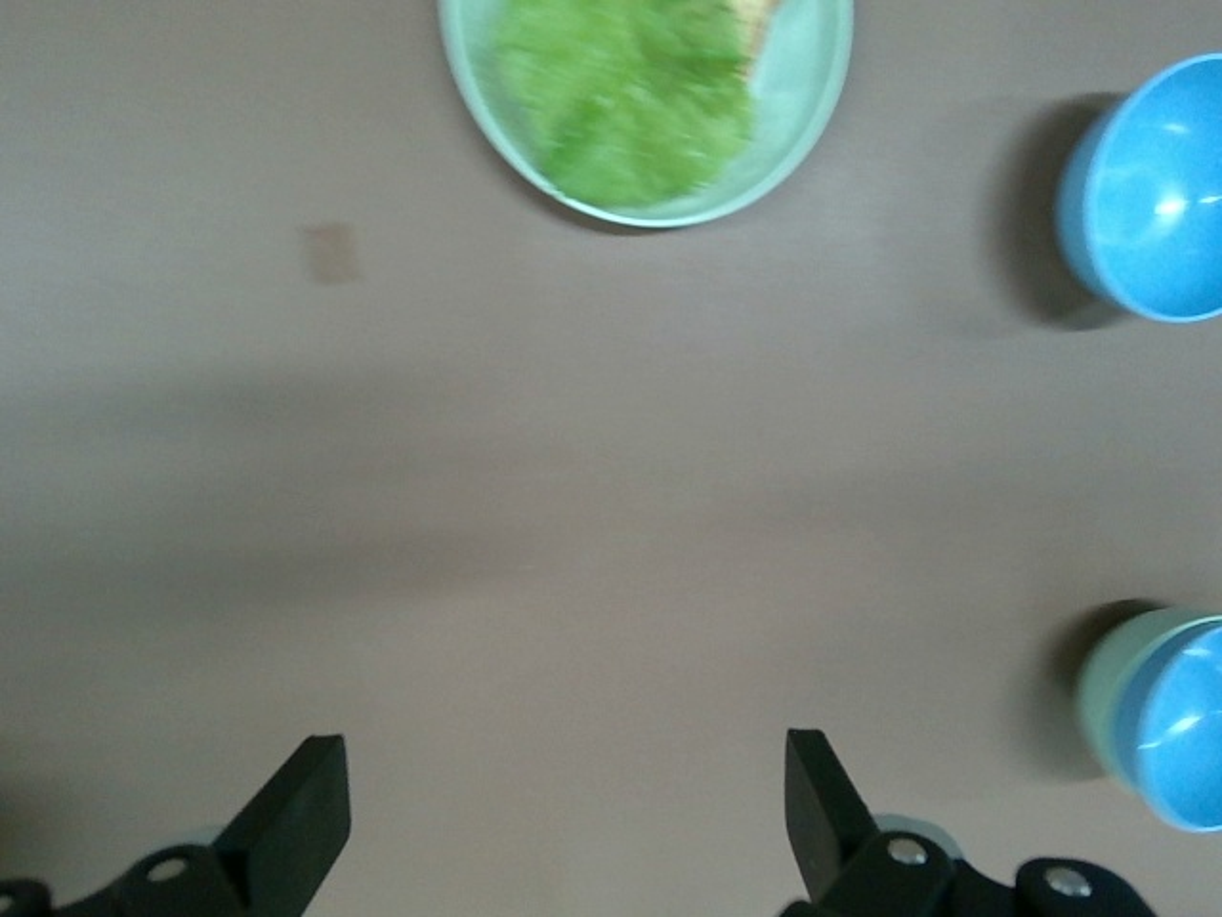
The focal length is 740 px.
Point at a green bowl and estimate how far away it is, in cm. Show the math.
Pixel: (1098, 705)
Edges: (1091, 747), (1171, 608)
Size in the image = √((1171 − 1091)² + (747 − 608)²) = 160 px
Real size ≈ 10.5 cm
Depth = focal length × real size / size in the image = 740 × 10.5 / 160 = 48.6 cm
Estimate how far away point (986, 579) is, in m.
0.49
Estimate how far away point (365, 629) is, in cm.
43.1
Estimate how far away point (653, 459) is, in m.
0.43
